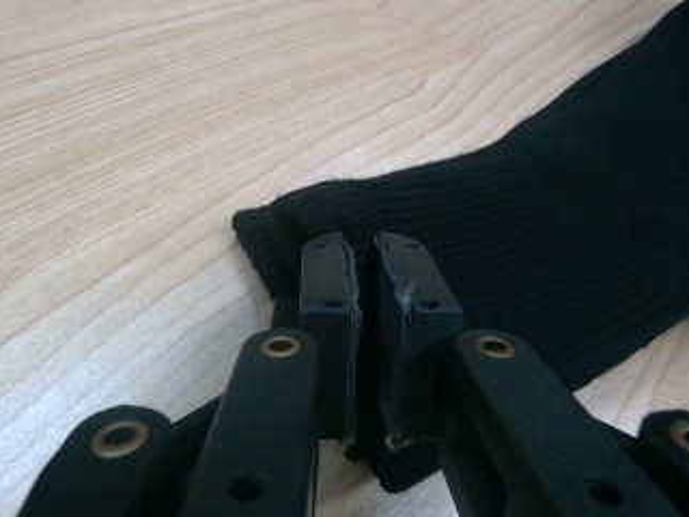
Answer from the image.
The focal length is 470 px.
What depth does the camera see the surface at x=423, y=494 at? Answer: 9.2 centimetres
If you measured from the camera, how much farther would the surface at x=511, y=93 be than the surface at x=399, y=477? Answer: 10.4 centimetres
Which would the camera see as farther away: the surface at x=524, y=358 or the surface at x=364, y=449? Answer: the surface at x=364, y=449
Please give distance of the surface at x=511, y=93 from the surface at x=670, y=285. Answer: 9.6 centimetres
